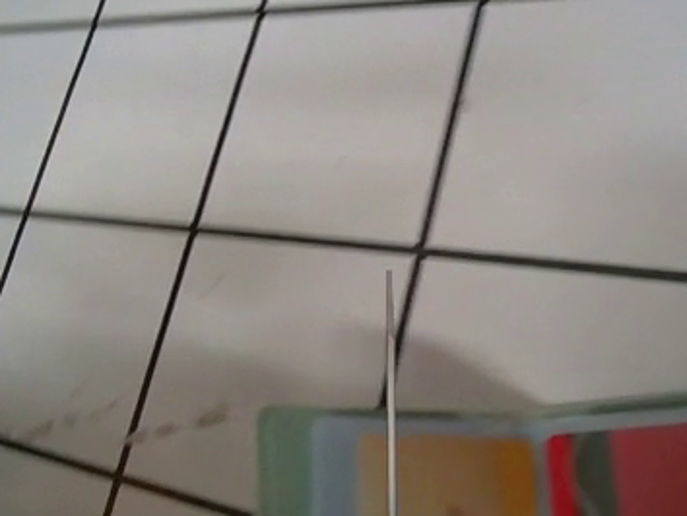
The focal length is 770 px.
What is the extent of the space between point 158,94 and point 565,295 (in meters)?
0.21

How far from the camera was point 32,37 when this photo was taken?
0.41 m

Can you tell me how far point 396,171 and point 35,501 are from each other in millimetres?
190

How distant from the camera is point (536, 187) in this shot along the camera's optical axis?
251mm

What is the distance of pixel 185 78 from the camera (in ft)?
1.13

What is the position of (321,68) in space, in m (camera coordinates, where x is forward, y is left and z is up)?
(0.311, 0.008, 0.074)

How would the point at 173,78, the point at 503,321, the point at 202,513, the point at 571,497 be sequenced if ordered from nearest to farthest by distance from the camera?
the point at 571,497
the point at 503,321
the point at 202,513
the point at 173,78

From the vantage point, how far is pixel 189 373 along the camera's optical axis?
0.942 ft

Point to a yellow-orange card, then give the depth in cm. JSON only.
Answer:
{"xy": [458, 495], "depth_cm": 21.6}

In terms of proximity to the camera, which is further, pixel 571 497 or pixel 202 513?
pixel 202 513

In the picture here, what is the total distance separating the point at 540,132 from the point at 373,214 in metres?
0.06

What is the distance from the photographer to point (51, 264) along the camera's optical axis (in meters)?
0.34

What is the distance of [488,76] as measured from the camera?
274 millimetres

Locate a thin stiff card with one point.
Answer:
(391, 408)

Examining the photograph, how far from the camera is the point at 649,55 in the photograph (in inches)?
9.81

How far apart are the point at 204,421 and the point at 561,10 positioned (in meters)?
0.19

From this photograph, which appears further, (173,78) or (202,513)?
(173,78)

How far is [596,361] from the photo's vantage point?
0.727ft

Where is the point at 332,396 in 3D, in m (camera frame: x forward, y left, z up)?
(0.257, 0.003, -0.047)
